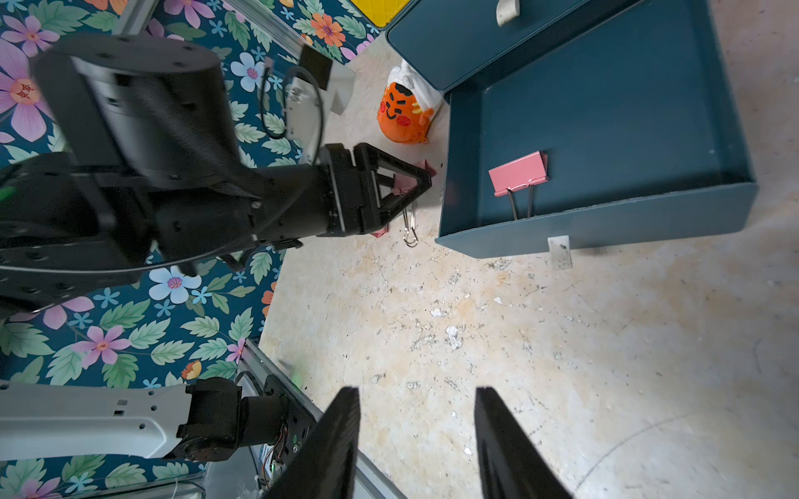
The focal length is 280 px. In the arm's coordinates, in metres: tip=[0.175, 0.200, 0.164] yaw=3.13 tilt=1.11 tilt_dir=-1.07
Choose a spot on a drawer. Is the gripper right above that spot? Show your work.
Drawer: pixel (437, 28)
Going straight down, the gripper lands at: (572, 393)
Gap right in the image ≈ -0.003 m
Gap up in the image ≈ 0.234 m
Image right, in the arm's axes = (cos(yaw), sin(yaw)) = (cos(3.13), sin(3.13)) = (-1.000, 0.012)
Image up, in the arm's axes = (-sin(yaw), cos(yaw)) = (-0.012, -1.000)
Move = gap right × image right + gap up × image up = -0.003 × (-1.000, 0.012) + 0.234 × (-0.012, -1.000) = (0.000, -0.234) m
New position = tip + move = (0.175, 0.200) + (0.000, -0.234) = (0.175, -0.034) m
Length of the move = √(0.000² + (-0.234)²) = 0.234 m
Lined up (within 0.02 m)? 0.234 ≥ 0.02, so no
